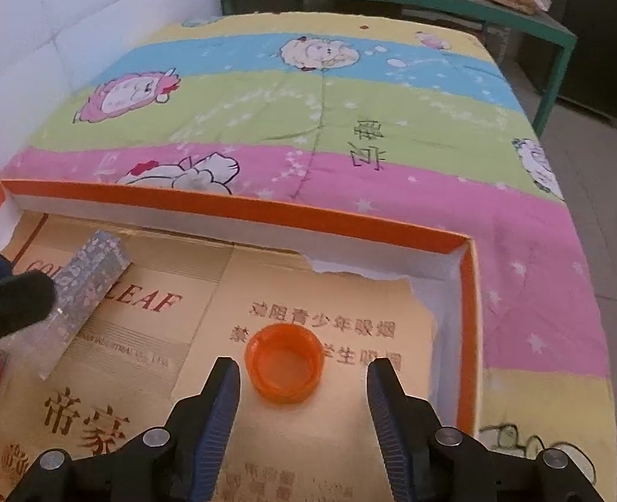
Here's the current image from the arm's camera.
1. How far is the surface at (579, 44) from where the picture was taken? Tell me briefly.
The surface at (579, 44) lies at roughly 114.2 cm from the camera.
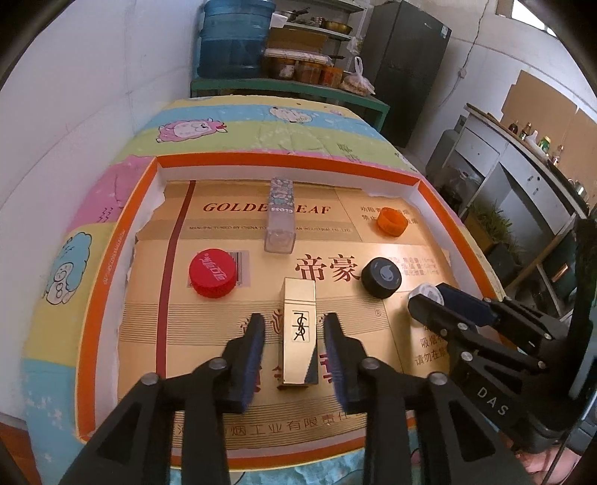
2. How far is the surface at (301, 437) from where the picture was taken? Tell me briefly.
The surface at (301, 437) lies at roughly 9.5 cm from the camera.
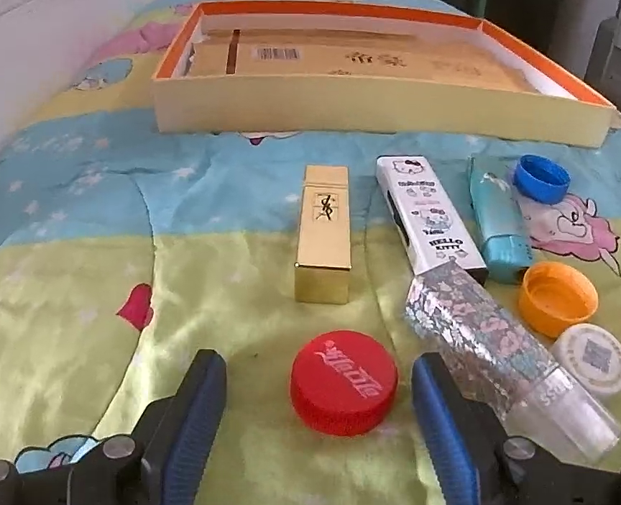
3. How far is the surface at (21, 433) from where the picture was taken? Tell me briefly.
The surface at (21, 433) lies at roughly 10.0 cm from the camera.
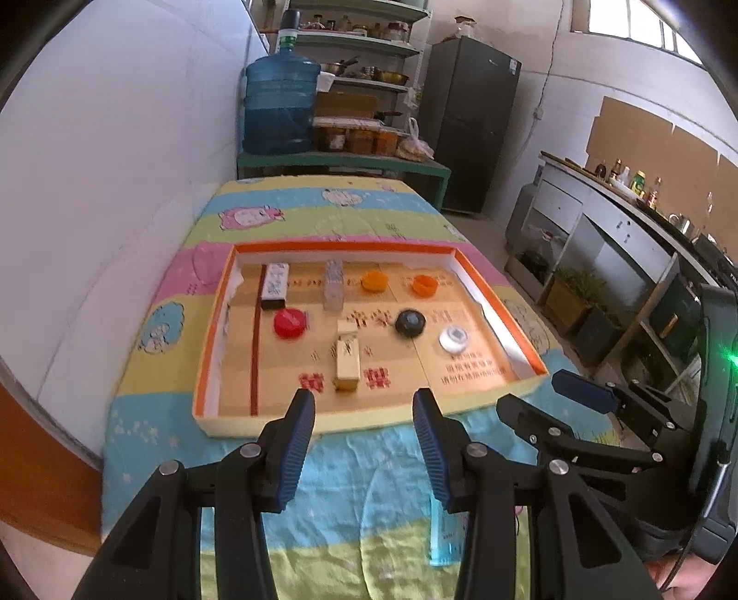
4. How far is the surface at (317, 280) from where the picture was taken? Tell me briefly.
The surface at (317, 280) lies at roughly 32.6 cm from the camera.
